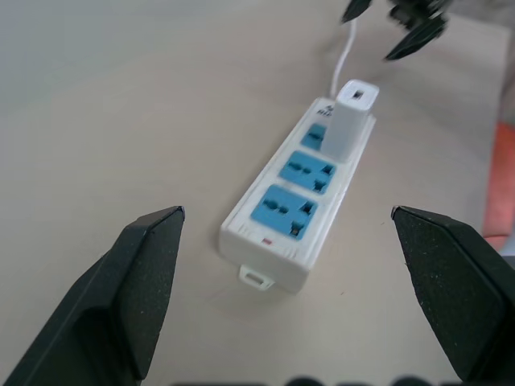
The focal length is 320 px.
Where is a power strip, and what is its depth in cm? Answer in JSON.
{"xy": [274, 232], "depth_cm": 19.3}
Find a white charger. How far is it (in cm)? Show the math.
Position in the image: (356, 98)
Edges: (332, 158), (363, 81)
Apparent size = sqrt((363 - 332)**2 + (158 - 81)**2) = 83 px
True size ~ 5.8 cm
Distance from the camera = focal length * true size / apparent size = 320 * 5.8 / 83 = 22.4 cm
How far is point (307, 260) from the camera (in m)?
0.183
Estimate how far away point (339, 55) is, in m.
0.396
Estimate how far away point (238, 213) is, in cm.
20.0
